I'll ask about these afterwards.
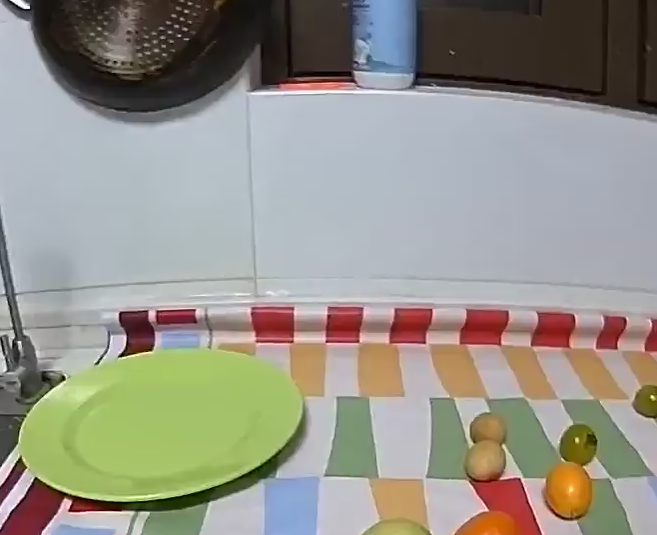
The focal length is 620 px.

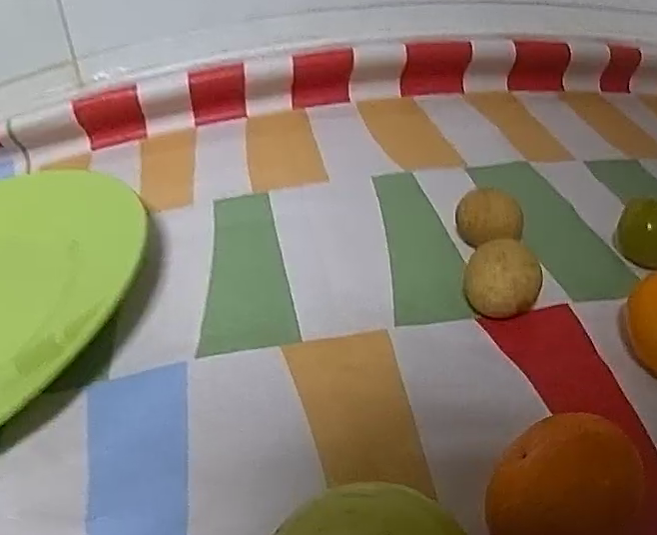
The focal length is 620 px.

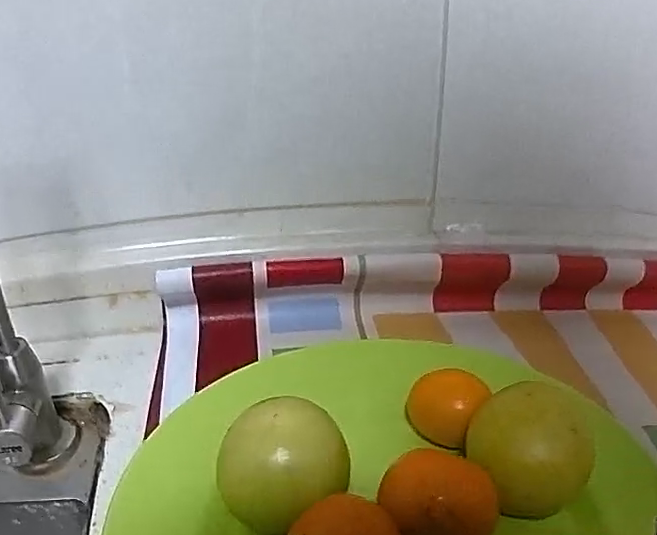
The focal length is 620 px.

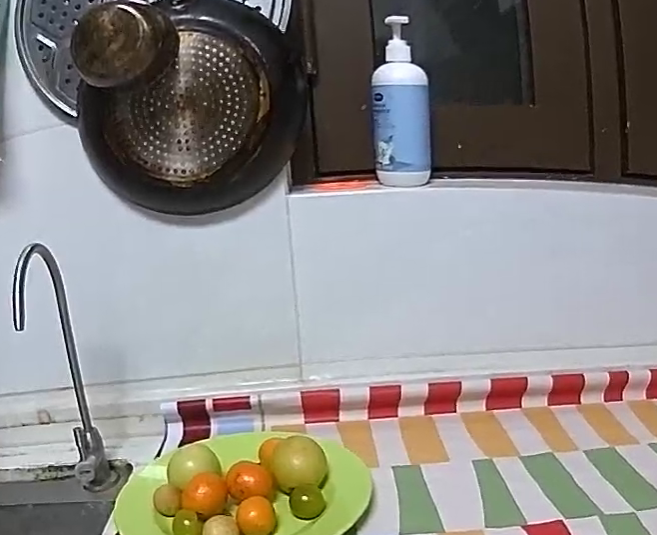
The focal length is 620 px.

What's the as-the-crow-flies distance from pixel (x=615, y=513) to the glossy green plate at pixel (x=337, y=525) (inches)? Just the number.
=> 9.3
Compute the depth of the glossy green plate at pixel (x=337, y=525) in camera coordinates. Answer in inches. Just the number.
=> 17.0
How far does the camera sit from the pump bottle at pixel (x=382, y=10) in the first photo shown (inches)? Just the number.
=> 21.5
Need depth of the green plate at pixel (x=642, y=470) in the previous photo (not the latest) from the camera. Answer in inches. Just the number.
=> 8.7
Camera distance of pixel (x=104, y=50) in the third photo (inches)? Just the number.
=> 11.4
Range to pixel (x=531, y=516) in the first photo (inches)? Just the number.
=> 13.9
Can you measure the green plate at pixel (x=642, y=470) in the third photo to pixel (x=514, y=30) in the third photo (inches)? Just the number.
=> 9.2
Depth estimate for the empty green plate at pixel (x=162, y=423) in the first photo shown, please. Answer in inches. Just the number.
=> 18.1
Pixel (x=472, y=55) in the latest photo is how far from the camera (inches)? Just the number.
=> 27.6
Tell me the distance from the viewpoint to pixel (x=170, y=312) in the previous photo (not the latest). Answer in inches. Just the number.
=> 13.4
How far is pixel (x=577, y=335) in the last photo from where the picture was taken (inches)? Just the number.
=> 26.9
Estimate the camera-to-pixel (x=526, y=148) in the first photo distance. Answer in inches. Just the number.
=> 22.7
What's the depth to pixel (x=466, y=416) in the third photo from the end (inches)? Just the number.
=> 7.0
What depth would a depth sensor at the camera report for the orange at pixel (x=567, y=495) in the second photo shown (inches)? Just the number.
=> 4.7
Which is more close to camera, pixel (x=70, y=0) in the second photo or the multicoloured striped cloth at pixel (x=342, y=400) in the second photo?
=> multicoloured striped cloth at pixel (x=342, y=400) in the second photo
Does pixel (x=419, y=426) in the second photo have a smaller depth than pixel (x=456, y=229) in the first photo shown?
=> yes
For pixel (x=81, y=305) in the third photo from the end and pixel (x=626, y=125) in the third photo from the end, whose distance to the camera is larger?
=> pixel (x=626, y=125) in the third photo from the end
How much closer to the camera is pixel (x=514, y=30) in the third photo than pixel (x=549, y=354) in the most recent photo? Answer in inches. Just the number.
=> 14.6
